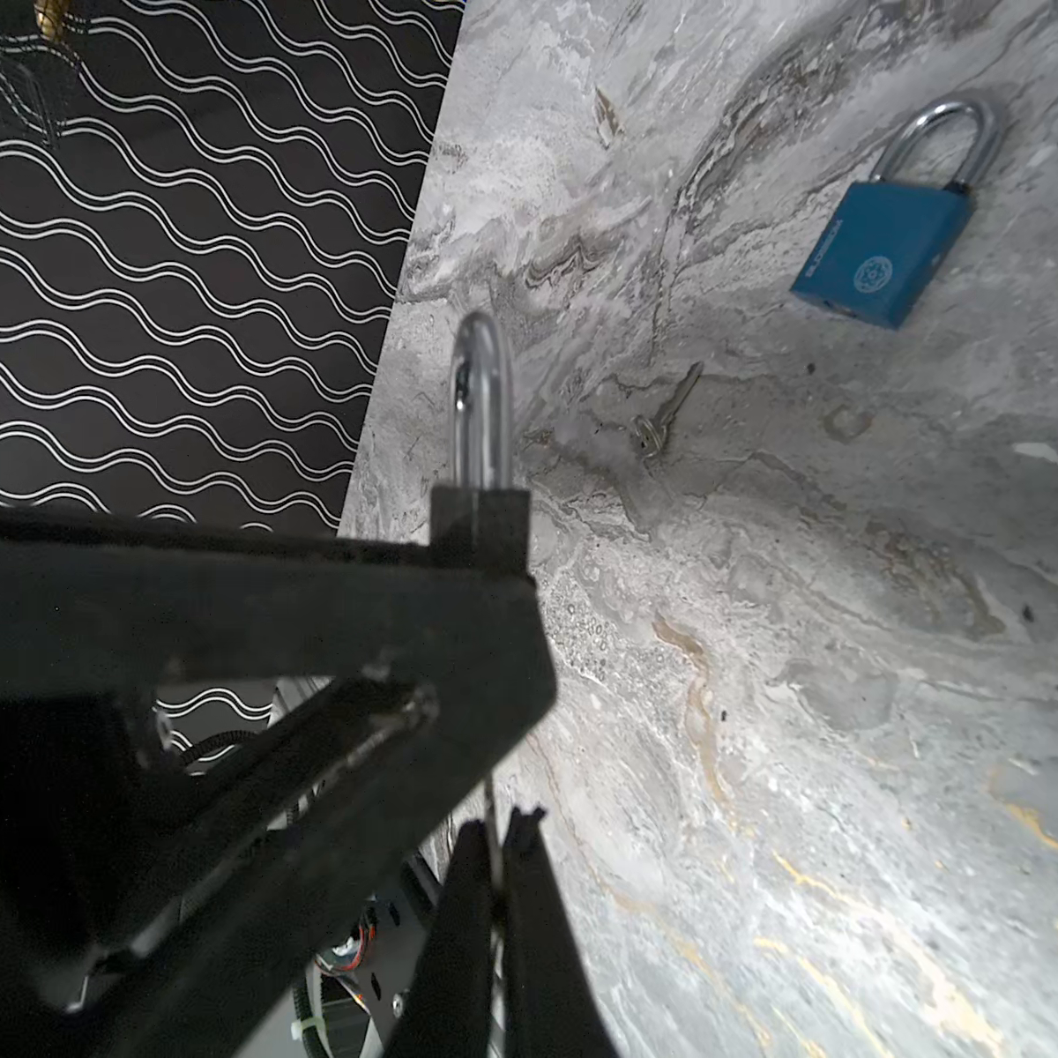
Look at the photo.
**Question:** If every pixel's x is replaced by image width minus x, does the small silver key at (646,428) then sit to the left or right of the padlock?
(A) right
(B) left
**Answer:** (A)

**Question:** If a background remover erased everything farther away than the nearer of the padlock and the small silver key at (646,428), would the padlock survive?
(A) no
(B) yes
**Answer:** (B)

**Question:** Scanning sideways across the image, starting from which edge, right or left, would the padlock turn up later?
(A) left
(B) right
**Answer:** (A)

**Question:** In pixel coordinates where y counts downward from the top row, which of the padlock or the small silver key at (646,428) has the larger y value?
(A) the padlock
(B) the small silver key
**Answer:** (B)

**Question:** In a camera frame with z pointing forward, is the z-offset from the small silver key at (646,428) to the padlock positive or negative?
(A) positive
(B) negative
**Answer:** (B)

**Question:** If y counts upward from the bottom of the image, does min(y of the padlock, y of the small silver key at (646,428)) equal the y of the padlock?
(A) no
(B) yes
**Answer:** (A)

